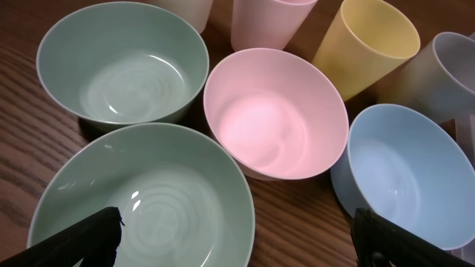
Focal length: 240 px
What is the lateral distance, with direction, from the gripper tips to the pale green bowl near (154, 170)?
Answer: Left: 66 millimeters
Along the gripper's axis, how far is the pale green bowl near (154, 170) ahead of the jaws?
Answer: 87 millimeters
